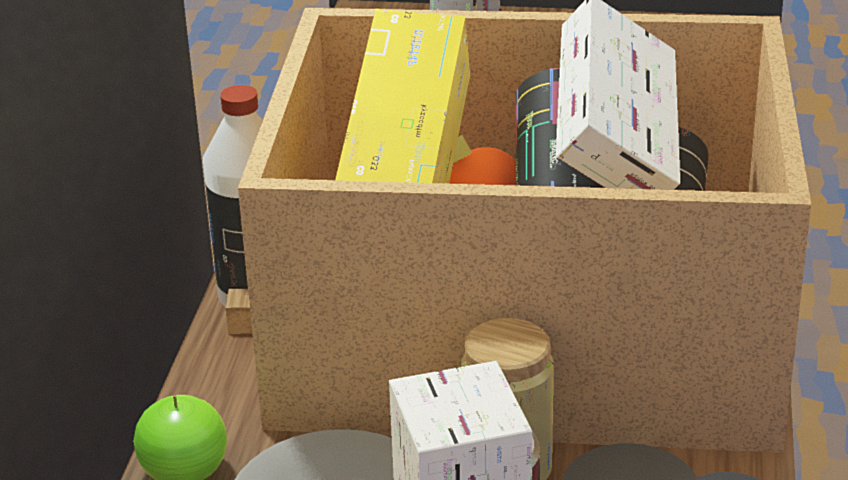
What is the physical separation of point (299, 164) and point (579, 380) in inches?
11.52

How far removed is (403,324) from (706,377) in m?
0.23

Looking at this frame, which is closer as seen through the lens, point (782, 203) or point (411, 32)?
point (782, 203)

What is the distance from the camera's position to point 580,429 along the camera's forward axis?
1.30 meters

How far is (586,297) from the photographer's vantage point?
1232mm

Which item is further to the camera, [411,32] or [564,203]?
[411,32]

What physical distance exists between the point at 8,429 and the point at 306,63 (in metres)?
0.46

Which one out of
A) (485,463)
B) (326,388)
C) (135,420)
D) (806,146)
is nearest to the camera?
(485,463)

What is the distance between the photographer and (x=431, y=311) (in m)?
1.25

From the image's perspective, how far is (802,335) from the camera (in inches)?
118.73

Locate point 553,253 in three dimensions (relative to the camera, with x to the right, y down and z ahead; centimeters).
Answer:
(9.2, 1.0, 121.5)

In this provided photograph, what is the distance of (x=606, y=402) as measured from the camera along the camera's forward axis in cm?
128.2

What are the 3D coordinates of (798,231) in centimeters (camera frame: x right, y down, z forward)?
(26.0, -0.6, 118.4)

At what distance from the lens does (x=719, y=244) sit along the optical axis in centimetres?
119.7

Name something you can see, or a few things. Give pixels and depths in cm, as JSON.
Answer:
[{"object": "block", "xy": [238, 312], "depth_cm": 142.7}]

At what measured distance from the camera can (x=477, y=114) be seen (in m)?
1.49

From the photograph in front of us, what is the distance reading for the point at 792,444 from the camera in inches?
51.17

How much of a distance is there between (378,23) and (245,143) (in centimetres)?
15.3
